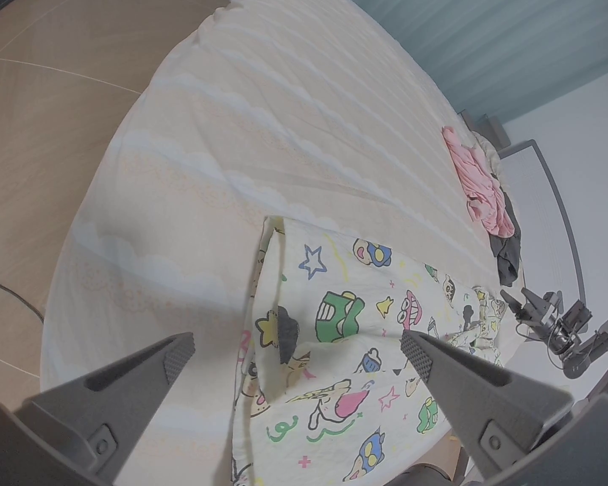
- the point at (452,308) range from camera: 10.9 inches
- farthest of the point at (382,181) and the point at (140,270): the point at (382,181)
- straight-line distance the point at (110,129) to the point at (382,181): 27.1 inches
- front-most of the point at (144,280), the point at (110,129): the point at (144,280)
